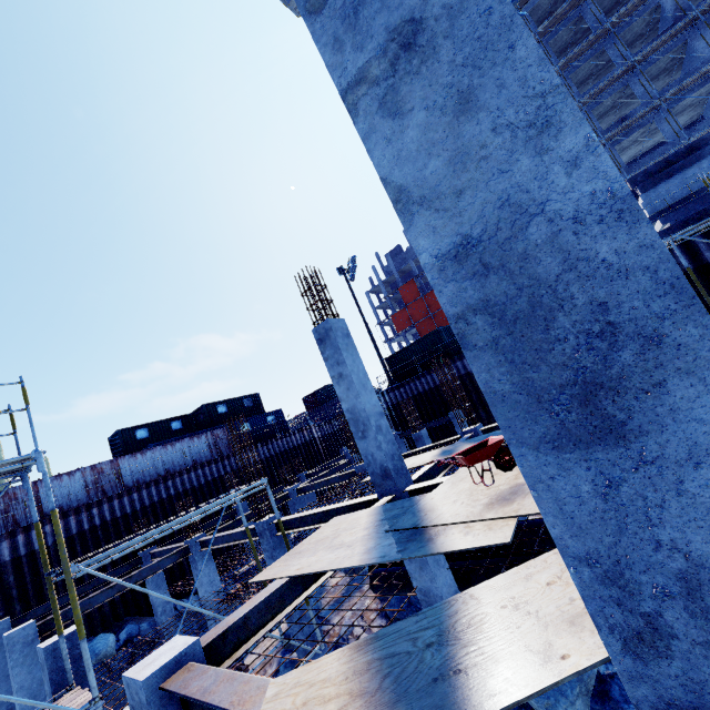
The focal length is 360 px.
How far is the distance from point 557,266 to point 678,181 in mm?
18500

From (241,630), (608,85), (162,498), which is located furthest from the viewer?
(608,85)

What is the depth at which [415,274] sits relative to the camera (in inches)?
2724

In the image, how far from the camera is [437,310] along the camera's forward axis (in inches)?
2562

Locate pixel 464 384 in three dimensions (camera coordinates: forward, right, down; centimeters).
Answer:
(2448, 754, 203)

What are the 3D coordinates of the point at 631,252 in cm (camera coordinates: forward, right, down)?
(96, 75, -28)

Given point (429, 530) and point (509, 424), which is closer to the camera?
point (509, 424)

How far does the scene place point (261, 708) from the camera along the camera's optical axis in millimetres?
2598

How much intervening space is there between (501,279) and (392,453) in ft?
23.3

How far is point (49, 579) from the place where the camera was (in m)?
6.57

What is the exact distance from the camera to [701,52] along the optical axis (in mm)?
27109

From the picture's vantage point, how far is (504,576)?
297 cm

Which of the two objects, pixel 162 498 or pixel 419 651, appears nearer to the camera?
pixel 419 651

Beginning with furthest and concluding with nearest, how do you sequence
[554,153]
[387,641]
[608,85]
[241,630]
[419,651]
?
[608,85], [241,630], [387,641], [419,651], [554,153]

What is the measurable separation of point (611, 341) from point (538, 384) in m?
0.23

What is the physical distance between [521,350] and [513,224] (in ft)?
1.31

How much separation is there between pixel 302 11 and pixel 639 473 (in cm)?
217

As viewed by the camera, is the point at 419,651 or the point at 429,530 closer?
the point at 419,651

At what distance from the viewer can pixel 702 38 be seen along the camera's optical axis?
2686cm

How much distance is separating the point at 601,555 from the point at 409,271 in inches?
3006

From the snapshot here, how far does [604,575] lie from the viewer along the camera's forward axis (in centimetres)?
106

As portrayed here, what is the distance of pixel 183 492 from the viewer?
75.1 ft

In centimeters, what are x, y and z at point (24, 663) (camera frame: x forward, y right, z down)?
(934, -868, 813)
